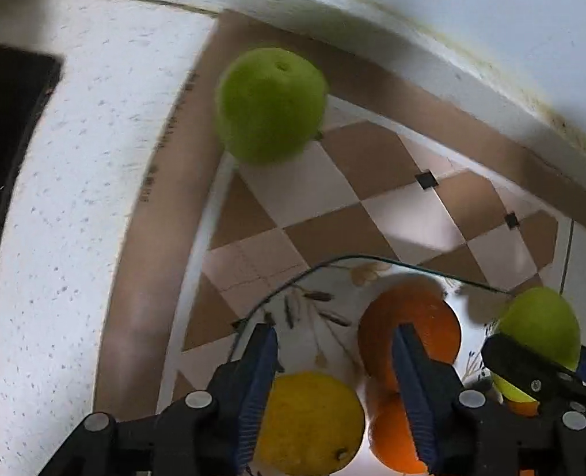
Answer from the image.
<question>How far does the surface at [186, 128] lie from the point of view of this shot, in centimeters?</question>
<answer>19.5cm</answer>
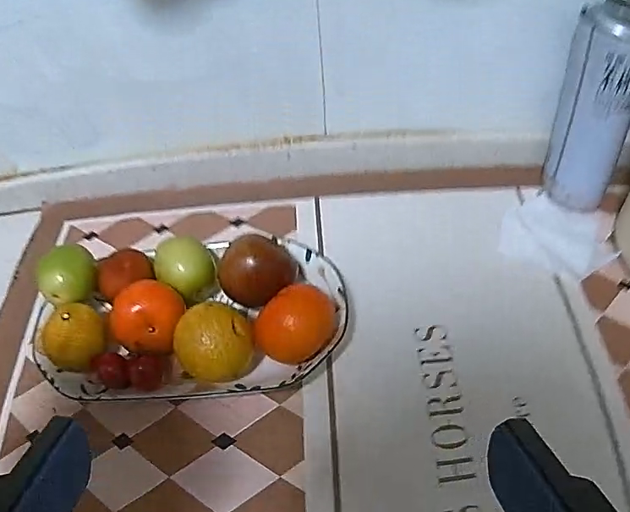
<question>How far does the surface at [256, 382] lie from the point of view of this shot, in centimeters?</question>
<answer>40.1cm</answer>
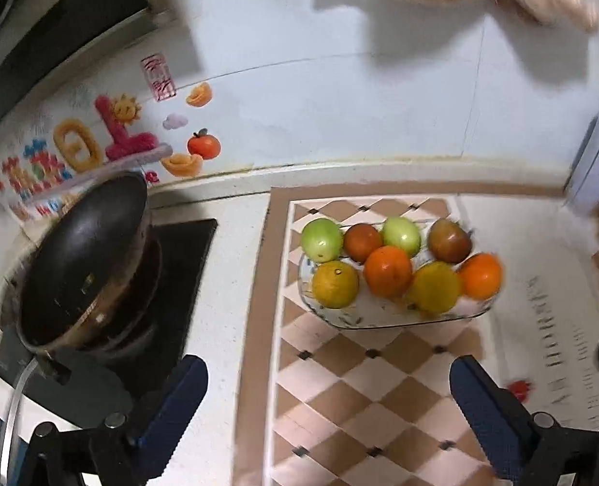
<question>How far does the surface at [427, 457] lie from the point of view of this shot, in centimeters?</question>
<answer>24.5cm</answer>
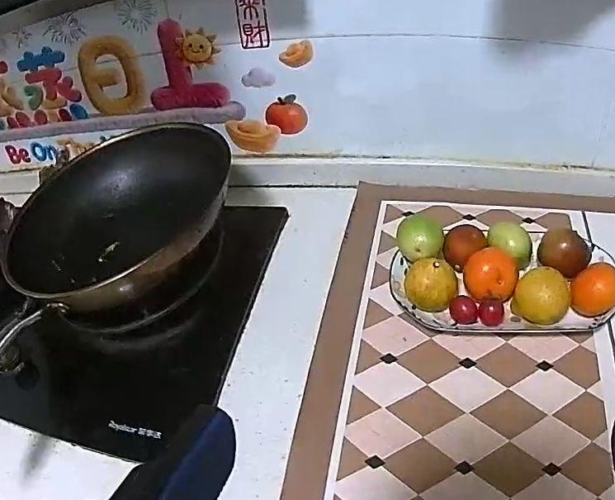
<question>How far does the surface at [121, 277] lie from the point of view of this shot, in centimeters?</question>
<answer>46.8cm</answer>
